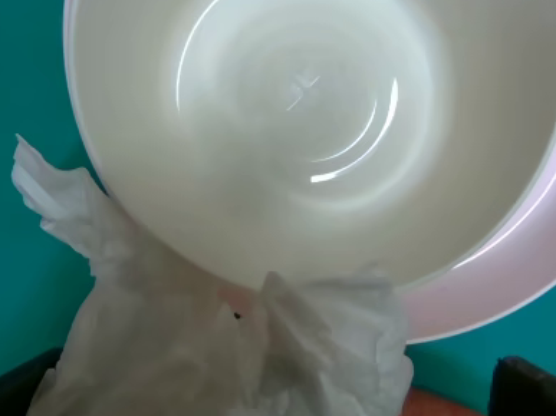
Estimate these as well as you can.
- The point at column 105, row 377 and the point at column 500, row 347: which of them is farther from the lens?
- The point at column 500, row 347 is farther.
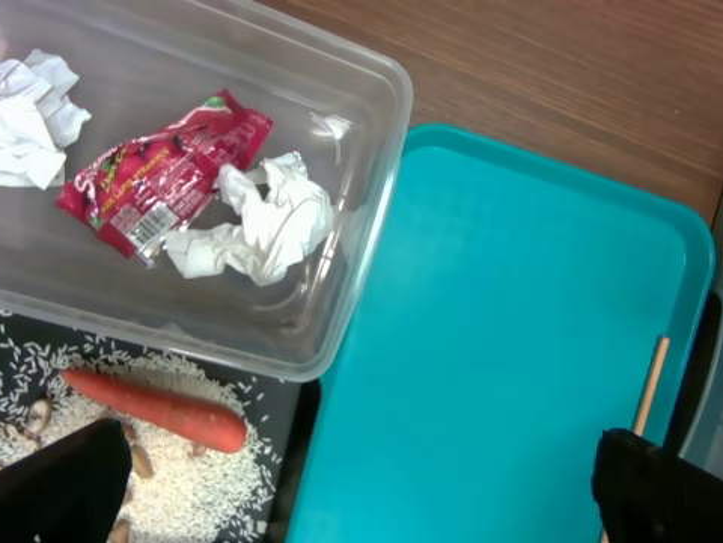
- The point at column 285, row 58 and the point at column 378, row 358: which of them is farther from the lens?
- The point at column 378, row 358 is farther.
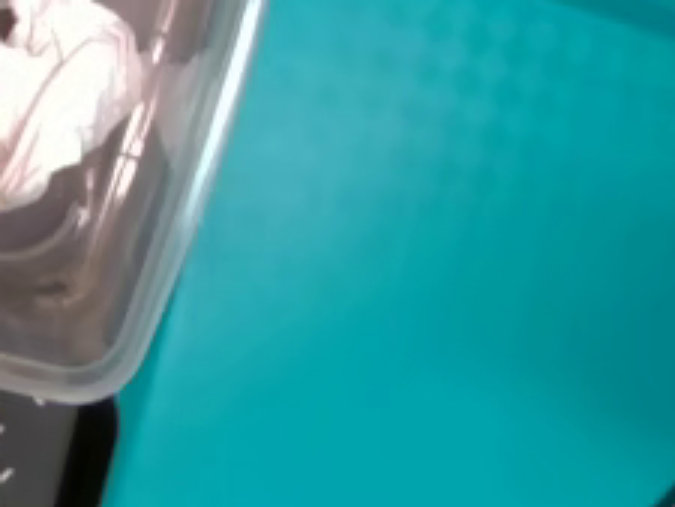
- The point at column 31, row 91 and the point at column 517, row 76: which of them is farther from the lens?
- The point at column 517, row 76 is farther.
